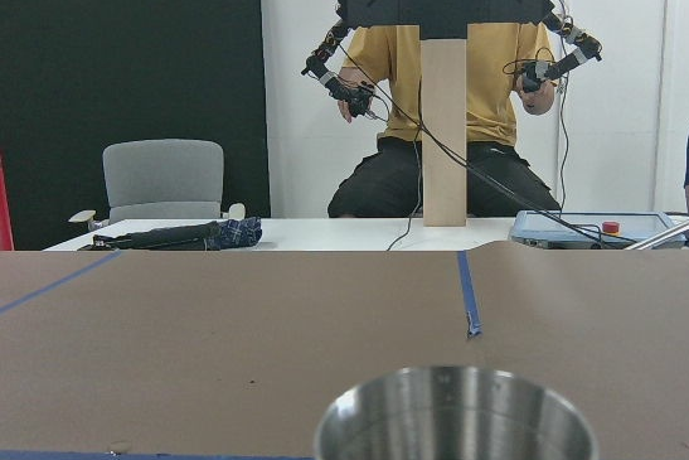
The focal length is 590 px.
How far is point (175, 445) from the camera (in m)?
0.302
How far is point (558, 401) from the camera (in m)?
0.110
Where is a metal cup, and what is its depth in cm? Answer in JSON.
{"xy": [426, 439], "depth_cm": 12.2}
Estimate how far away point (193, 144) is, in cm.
226.6
